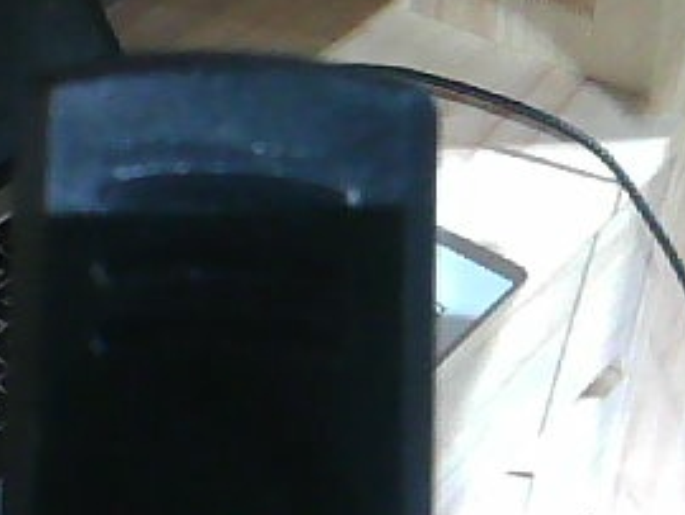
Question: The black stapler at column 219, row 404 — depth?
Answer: 8.9 cm

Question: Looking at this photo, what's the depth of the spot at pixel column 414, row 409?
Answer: 9.3 cm

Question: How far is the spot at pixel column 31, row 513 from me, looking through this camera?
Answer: 8.6 cm

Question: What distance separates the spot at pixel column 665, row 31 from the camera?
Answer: 59.0 cm

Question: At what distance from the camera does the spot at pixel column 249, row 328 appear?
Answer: 9.0 cm

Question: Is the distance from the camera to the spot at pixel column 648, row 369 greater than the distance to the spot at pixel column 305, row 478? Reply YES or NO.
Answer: YES

